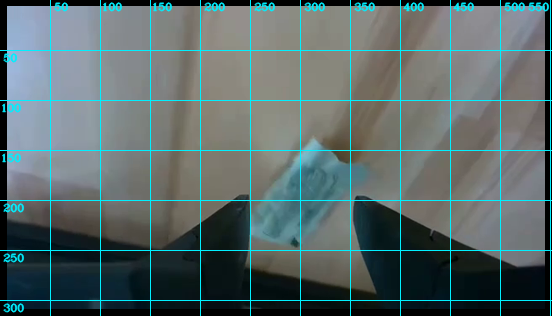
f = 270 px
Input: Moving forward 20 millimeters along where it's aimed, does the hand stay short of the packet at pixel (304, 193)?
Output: No
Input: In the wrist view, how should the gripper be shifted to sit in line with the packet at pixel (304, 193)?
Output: 1 millimeter right, then 2 millimeters up
